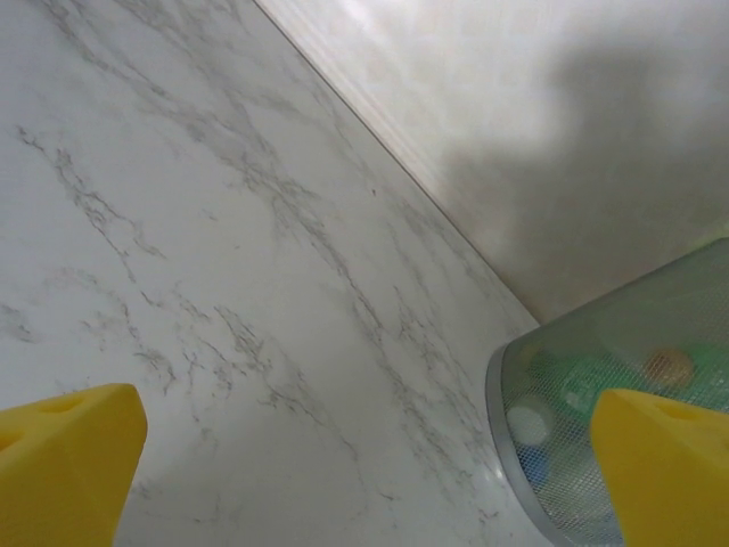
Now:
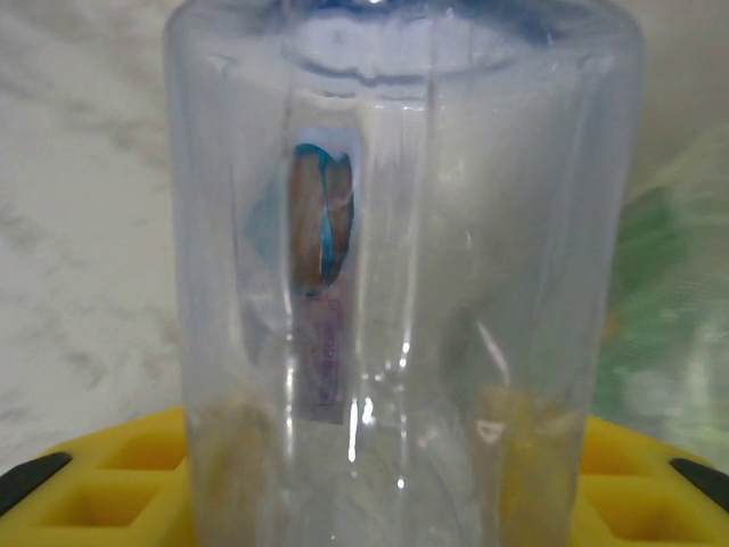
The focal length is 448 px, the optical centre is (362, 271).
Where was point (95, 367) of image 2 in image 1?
[167, 368]
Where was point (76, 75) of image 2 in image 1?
[156, 59]
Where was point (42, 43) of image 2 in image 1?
[126, 22]
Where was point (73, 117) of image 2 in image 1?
[152, 99]
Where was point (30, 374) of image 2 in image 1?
[100, 368]
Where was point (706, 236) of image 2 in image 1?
out of view
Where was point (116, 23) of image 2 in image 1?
[193, 18]
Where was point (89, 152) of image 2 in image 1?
[166, 135]
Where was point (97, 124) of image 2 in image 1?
[174, 110]
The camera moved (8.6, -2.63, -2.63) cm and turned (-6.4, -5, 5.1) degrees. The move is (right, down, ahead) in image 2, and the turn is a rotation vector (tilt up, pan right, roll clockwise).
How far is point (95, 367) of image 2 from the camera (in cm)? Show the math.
Match in image 1: (167, 368)
Lens distortion: small
Corrected for the turn = (167, 368) rotated by (6.4, 5, -5.1) degrees = (222, 329)
Shift in x = 222 − 95 = 127 px
Pixels from centre = 222 − 362 = -140 px
Depth = (focal length × move right − pixels from centre × move ahead) / shift = (448 × 8.6 − (-140) × (-2.63)) / 127 = (3852.8 − 368.2) / 127 = 3484.6 / 127 = 27.4 cm
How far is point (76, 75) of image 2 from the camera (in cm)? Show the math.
Match in image 1: (156, 59)
Lens distortion: small
Corrected for the turn = (156, 59) rotated by (6.4, 5, -5.1) degrees = (171, 22)
Shift in x = 171 − 76 = 95 px
Pixels from centre = 171 − 362 = -191 px
Depth = (focal length × move right − pixels from centre × move ahead) / shift = (448 × 8.6 − (-191) × (-2.63)) / 95 = (3852.8 − 502.33) / 95 = 3350.47 / 95 = 35.3 cm
